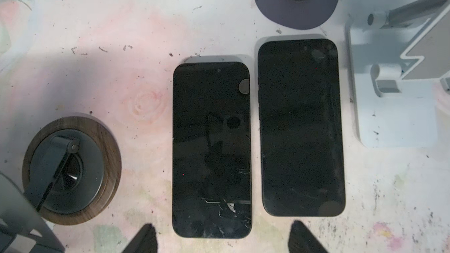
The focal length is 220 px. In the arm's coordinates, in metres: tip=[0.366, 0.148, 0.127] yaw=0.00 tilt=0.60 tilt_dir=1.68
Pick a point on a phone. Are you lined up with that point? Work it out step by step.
Phone: at (211, 86)
Spot straight below the gripper: (226, 181)
Offset right in the image ≈ -0.015 m
Offset up in the image ≈ 0.082 m
Image right, in the arm's axes = (cos(yaw), sin(yaw)) = (cos(0.00), sin(0.00)) = (1.000, 0.000)
Image up, in the arm's axes = (-sin(yaw), cos(yaw)) = (0.000, 1.000)
Move = offset right × image right + offset up × image up = -0.015 × (1.000, 0.000) + 0.082 × (0.000, 1.000) = (-0.015, 0.082) m
New position = tip + move = (0.366, 0.148) + (-0.015, 0.082) = (0.351, 0.230) m
Distance to move = √((-0.015)² + 0.082²) = 0.083 m
Lined up (within 0.02 m)? 0.083 ≥ 0.02, so no
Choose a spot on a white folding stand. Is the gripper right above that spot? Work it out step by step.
White folding stand: at (412, 44)
Spot straight below the gripper: (226, 181)
Offset right in the image ≈ 0.117 m
Offset up in the image ≈ 0.092 m
Image right, in the arm's axes = (cos(yaw), sin(yaw)) = (cos(0.00), sin(0.00)) = (1.000, 0.000)
Image up, in the arm's axes = (-sin(yaw), cos(yaw)) = (0.000, 1.000)
Move = offset right × image right + offset up × image up = 0.117 × (1.000, 0.000) + 0.092 × (0.000, 1.000) = (0.117, 0.092) m
New position = tip + move = (0.366, 0.148) + (0.117, 0.092) = (0.483, 0.240) m
Distance to move = √(0.117² + 0.092²) = 0.149 m
Lined up (within 0.02 m)? 0.149 ≥ 0.02, so no
